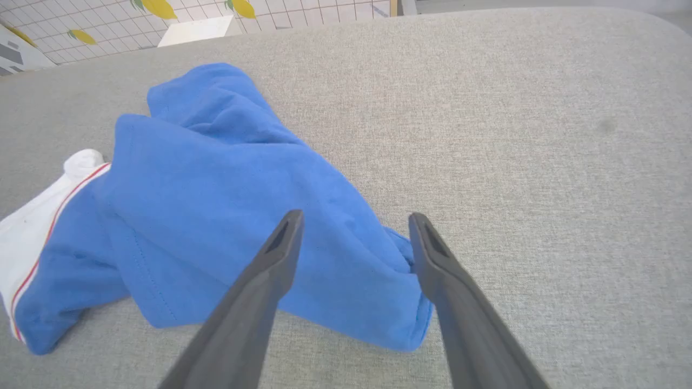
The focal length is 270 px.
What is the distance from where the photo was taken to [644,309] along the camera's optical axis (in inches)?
5.92

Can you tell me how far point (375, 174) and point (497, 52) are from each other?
0.175 m

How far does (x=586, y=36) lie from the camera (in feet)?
0.826

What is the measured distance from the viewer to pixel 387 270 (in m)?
0.137

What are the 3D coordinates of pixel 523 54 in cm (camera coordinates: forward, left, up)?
(24.4, -16.3, 13.0)

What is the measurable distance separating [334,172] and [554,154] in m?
0.165

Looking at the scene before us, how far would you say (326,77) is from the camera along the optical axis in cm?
26.0

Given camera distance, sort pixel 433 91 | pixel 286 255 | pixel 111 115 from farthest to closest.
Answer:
pixel 111 115, pixel 433 91, pixel 286 255

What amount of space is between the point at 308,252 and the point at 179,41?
863mm

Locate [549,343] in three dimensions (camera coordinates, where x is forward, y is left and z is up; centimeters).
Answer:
(14.8, -11.4, -8.6)

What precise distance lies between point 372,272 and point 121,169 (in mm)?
184

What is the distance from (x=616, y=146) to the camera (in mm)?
195

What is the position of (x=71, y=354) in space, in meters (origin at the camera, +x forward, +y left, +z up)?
(0.173, 0.194, -0.112)

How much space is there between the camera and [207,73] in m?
0.255

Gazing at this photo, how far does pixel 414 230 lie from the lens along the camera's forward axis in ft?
0.319

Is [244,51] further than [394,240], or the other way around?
[244,51]

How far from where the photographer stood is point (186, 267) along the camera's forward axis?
0.561 feet

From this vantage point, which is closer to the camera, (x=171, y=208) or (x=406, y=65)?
(x=171, y=208)

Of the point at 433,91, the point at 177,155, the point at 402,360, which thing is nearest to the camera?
the point at 402,360

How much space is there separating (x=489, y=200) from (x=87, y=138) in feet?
1.249

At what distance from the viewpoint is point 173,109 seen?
24.6 centimetres

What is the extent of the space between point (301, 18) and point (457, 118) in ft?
2.371
